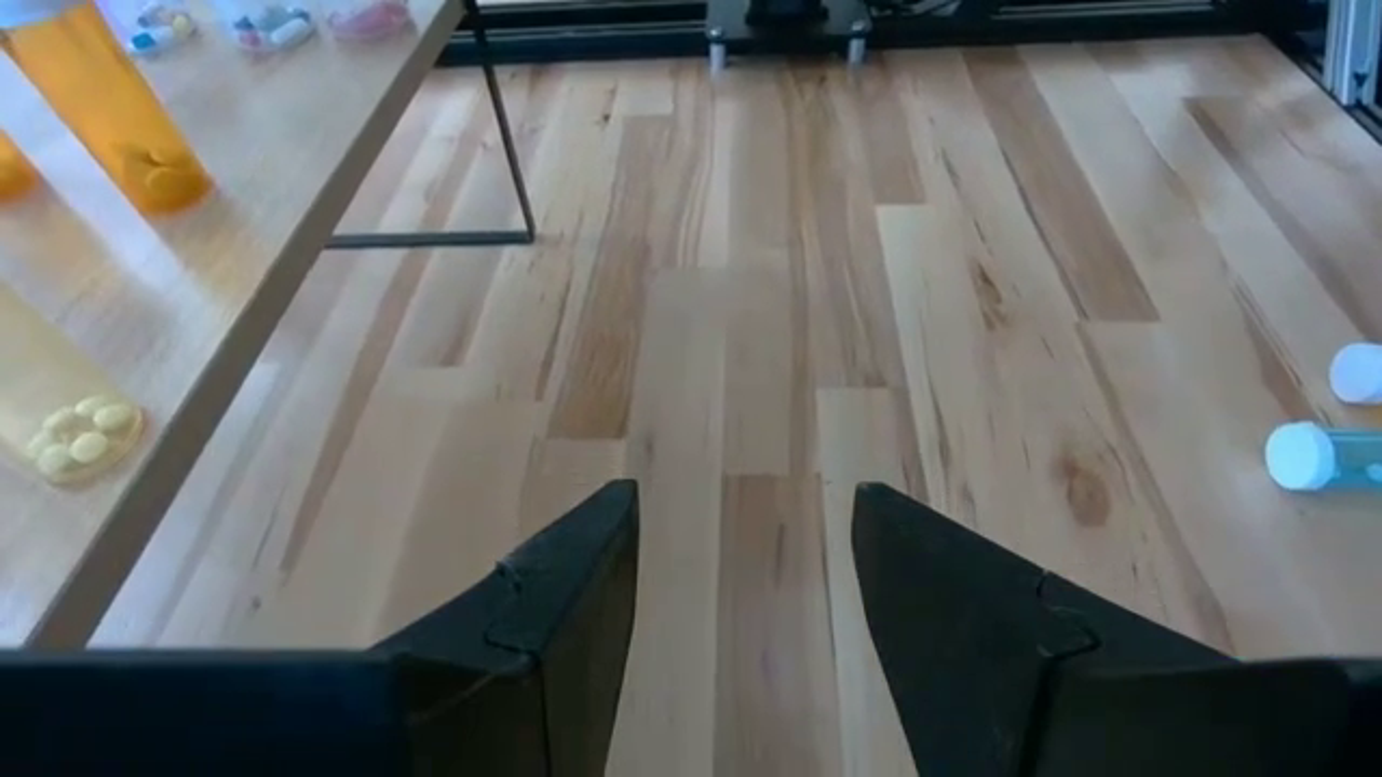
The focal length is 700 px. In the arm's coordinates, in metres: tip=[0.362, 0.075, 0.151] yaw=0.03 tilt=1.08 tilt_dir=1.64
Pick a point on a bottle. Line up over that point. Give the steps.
Bottle: at (59, 44)
Going straight down, the gripper lands: below the image
Offset right in the image: about -0.163 m
Offset up in the image: about 0.120 m
Image right, in the arm's axes = (cos(yaw), sin(yaw)) = (cos(0.03), sin(0.03)) = (1.000, 0.030)
Image up, in the arm's axes = (-sin(yaw), cos(yaw)) = (-0.030, 1.000)
Move = offset right * image right + offset up * image up = -0.163 * (1.000, 0.030) + 0.120 * (-0.030, 1.000) = (-0.167, 0.115) m
Target = tip + move = (0.362, 0.075) + (-0.167, 0.115) = (0.195, 0.190) m
Distance to move = sqrt((-0.167)^2 + 0.115^2) = 0.203 m
Lined up before moving (within 0.02 m)? 0.203 >= 0.02, so no
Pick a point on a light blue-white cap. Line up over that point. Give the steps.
Light blue-white cap: at (1303, 465)
Going straight down, the gripper lands: below the image
Offset right in the image: about 0.220 m
Offset up in the image: about 0.102 m
Image right, in the arm's axes = (cos(yaw), sin(yaw)) = (cos(0.03), sin(0.03)) = (1.000, 0.030)
Image up, in the arm's axes = (-sin(yaw), cos(yaw)) = (-0.030, 1.000)
Move = offset right * image right + offset up * image up = 0.220 * (1.000, 0.030) + 0.102 * (-0.030, 1.000) = (0.217, 0.109) m
Target = tip + move = (0.362, 0.075) + (0.217, 0.109) = (0.579, 0.184) m
Distance to move = sqrt(0.217^2 + 0.109^2) = 0.243 m
Lined up before moving (within 0.02 m)? 0.243 >= 0.02, so no
